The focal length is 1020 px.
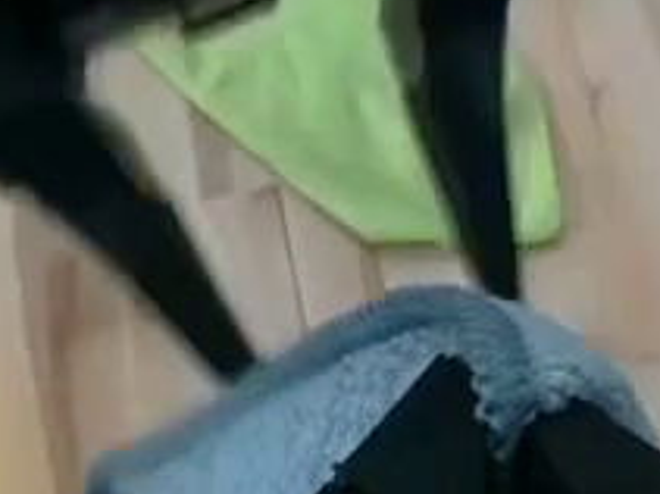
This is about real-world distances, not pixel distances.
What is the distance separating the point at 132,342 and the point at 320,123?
15.4cm

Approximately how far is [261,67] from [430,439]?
512 millimetres

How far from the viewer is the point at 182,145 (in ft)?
1.875

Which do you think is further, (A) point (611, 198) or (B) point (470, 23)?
(A) point (611, 198)

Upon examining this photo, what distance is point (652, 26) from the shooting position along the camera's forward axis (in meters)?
0.564

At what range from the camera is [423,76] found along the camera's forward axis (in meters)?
0.177

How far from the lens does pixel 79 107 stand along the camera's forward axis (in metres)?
0.170

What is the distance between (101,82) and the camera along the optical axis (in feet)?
1.965

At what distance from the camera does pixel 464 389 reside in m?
0.095

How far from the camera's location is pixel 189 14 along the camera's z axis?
0.624 feet

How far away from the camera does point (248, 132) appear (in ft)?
1.845

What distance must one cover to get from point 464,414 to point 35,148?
0.343ft

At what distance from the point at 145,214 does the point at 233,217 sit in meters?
0.372

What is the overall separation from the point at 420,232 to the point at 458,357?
417mm

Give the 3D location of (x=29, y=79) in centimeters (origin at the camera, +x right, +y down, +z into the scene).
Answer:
(-4.9, -2.8, 16.9)

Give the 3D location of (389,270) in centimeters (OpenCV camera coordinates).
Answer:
(3.1, 1.2, 51.9)

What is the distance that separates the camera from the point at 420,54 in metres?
0.176

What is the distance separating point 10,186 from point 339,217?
36.6 centimetres

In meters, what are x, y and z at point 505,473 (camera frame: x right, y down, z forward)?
(0.015, 0.020, 0.089)
